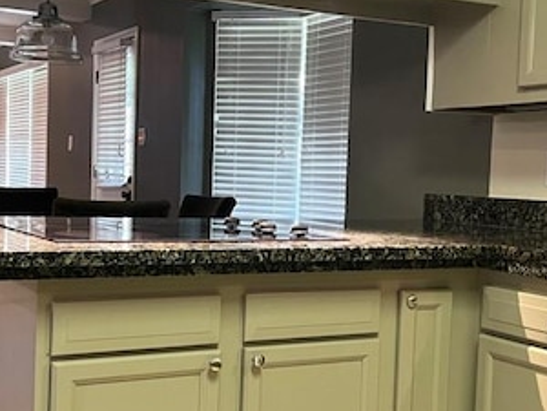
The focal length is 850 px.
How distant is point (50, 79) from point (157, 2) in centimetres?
258

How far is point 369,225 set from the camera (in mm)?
2930

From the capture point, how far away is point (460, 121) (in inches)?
125

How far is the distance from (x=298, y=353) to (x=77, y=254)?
0.61 meters

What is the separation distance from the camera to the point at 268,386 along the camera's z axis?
1967 mm

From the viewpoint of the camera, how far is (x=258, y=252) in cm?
187

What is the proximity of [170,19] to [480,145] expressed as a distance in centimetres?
292

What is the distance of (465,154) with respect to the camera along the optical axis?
3133 millimetres

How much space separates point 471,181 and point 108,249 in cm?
172

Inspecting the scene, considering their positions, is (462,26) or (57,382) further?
(462,26)

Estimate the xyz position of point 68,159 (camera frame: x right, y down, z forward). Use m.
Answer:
(-1.81, -0.40, 7.46)

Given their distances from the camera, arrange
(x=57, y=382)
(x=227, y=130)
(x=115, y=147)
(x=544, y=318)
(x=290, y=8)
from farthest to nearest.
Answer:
(x=115, y=147) → (x=227, y=130) → (x=290, y=8) → (x=544, y=318) → (x=57, y=382)

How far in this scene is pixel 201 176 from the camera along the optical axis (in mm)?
5297

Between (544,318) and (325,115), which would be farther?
(325,115)

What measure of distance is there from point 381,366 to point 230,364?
17.0 inches

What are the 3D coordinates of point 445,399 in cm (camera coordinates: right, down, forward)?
(45, 51, 224)

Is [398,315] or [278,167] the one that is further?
[278,167]

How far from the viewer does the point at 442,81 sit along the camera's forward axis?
2.82 metres

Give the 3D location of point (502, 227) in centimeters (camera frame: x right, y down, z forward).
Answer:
(75, 7, 284)

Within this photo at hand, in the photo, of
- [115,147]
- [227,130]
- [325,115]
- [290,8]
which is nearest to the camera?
[290,8]

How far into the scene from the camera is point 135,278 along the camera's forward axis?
1.76m

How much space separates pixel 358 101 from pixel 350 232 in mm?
1473

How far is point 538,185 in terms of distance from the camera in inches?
110
